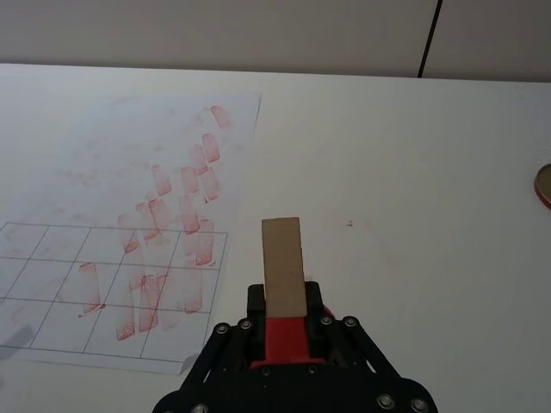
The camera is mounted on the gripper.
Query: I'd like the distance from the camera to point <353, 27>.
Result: 0.389m.
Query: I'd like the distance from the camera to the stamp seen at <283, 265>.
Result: 0.160m.
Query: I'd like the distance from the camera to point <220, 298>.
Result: 0.270m.
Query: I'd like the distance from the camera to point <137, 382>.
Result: 0.232m.
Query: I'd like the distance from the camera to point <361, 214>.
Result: 0.306m.
